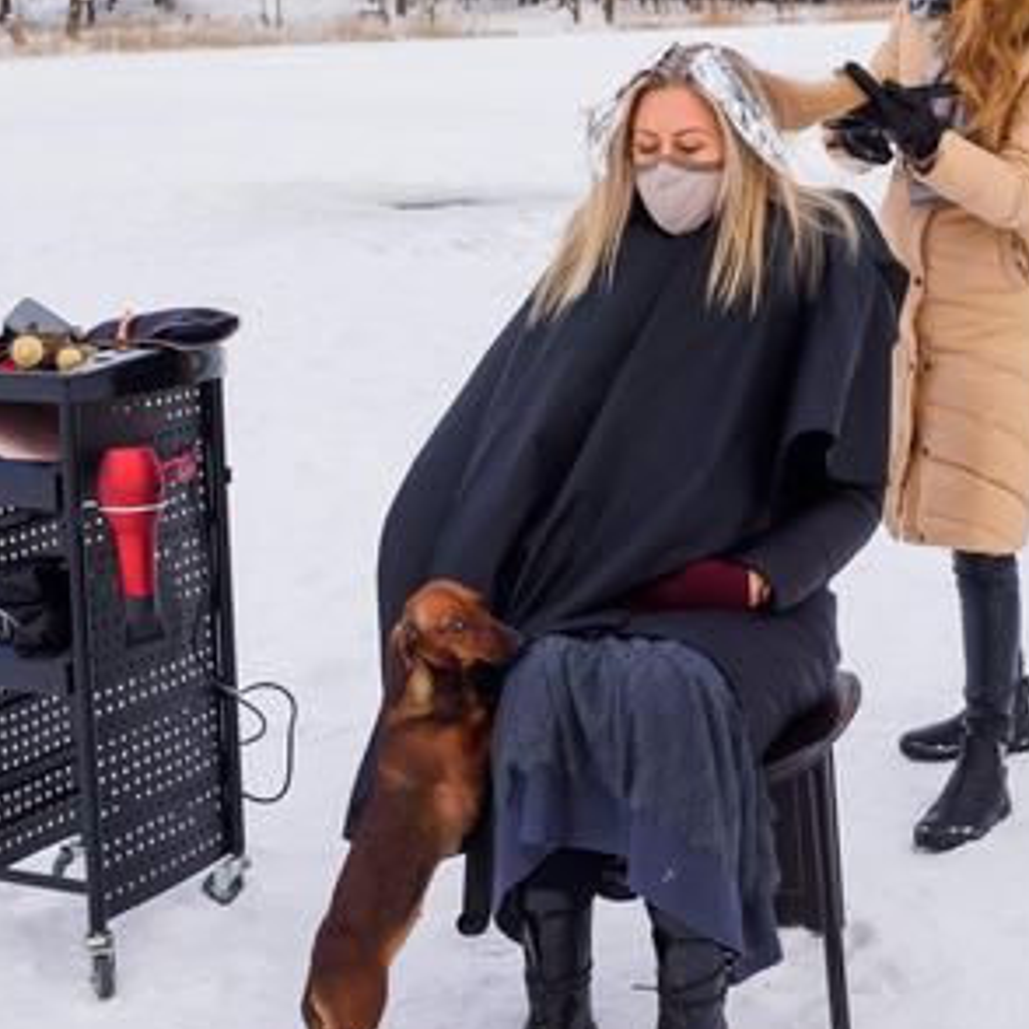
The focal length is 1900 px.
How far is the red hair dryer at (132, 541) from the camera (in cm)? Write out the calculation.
Endpoints: (142, 446), (135, 634)
Physical span ≈ 26.6 cm
Span in pixels = √((142 − 135)² + (634 − 446)²) = 188 px
Depth = focal length × physical span / span in pixels = 1900 × 26.6 / 188 = 268.8 cm
